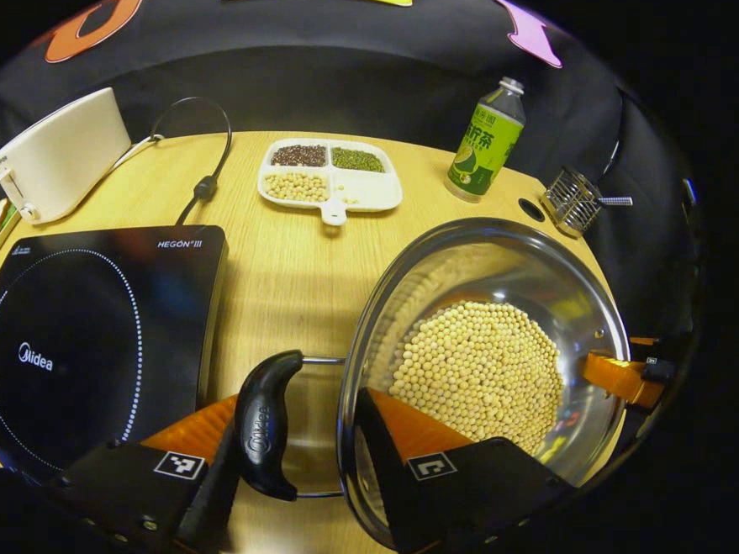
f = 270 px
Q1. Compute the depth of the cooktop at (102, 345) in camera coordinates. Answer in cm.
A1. The camera is 8.8 cm from the cooktop at (102, 345).

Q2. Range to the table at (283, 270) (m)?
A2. The table at (283, 270) sits about 0.200 m away.

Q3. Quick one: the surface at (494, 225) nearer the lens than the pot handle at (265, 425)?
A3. no

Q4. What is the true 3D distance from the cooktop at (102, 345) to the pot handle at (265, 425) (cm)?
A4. Best guess: 10.8 cm.

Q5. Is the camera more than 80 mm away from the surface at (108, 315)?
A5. yes

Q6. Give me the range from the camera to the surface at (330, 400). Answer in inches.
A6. That's 6.1 in.

